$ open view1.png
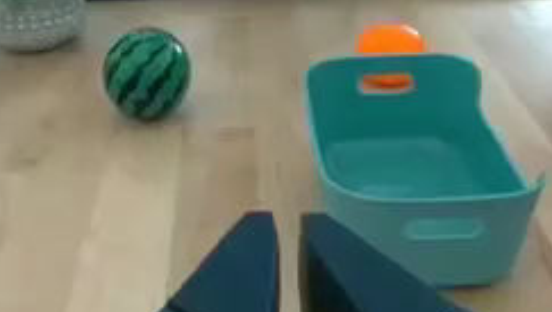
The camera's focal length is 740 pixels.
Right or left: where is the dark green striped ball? left
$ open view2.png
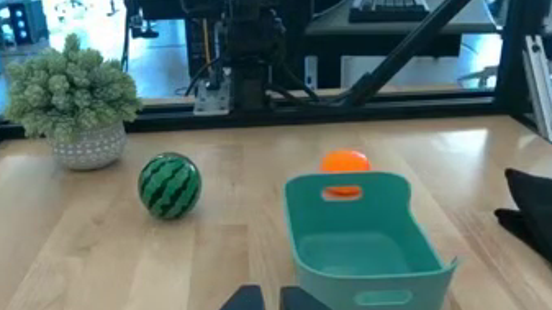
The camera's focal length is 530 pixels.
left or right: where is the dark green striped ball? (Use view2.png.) left
